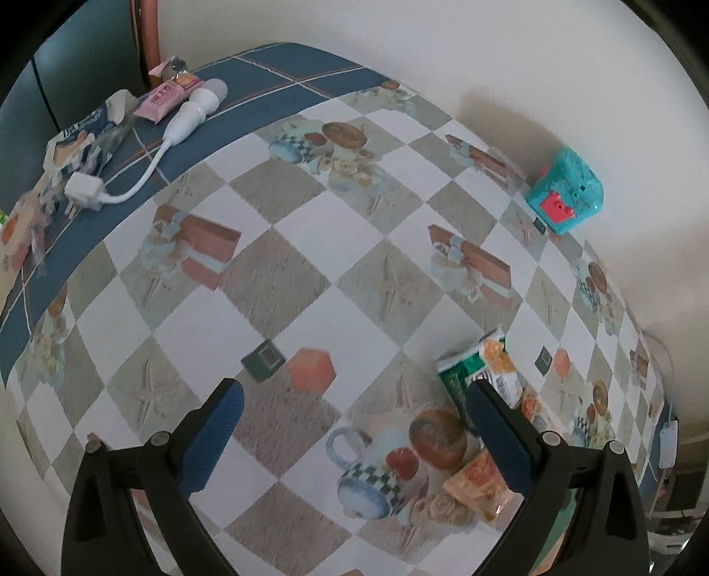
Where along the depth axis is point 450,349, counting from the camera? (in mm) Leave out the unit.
195
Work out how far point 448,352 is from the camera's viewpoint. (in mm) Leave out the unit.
194
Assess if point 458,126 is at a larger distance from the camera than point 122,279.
Yes
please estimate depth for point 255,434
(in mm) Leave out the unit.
151
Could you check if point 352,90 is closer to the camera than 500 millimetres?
Yes
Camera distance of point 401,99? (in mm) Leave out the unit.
301
